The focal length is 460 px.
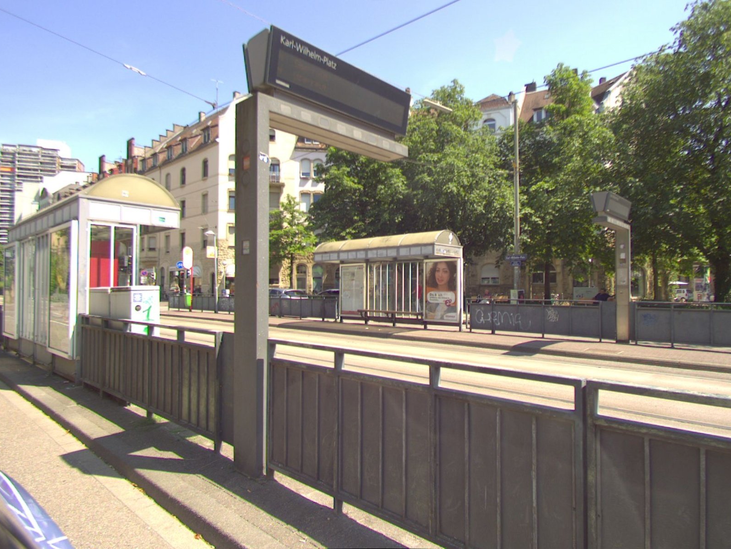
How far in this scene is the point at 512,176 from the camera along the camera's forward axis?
26.1m

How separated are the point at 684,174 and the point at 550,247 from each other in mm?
9696

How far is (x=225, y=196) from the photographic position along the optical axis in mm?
44638

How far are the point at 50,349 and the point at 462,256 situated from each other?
9996 mm

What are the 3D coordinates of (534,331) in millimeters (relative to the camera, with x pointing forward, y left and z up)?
(11737, -4416, -1442)

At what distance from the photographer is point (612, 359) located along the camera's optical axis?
8672 millimetres

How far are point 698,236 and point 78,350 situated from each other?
21.1 meters

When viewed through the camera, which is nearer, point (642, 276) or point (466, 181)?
point (466, 181)

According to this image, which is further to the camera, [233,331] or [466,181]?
[466,181]

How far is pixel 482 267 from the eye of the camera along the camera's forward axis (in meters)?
43.2

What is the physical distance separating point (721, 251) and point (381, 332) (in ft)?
49.8

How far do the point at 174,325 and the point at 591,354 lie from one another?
313 inches

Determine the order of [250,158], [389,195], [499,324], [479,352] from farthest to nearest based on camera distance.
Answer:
[389,195]
[499,324]
[479,352]
[250,158]

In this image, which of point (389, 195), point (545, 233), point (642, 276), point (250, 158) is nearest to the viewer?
point (250, 158)

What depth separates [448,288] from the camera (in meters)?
13.5

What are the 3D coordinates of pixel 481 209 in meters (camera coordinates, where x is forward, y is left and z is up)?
(21.99, -5.64, 3.06)

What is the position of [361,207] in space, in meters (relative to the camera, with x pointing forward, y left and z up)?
(31.40, 0.25, 4.47)

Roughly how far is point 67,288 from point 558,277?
39.3 m

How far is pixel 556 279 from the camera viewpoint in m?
44.7

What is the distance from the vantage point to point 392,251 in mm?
13434

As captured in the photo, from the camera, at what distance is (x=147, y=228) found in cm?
817

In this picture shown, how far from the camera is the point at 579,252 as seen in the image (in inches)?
955
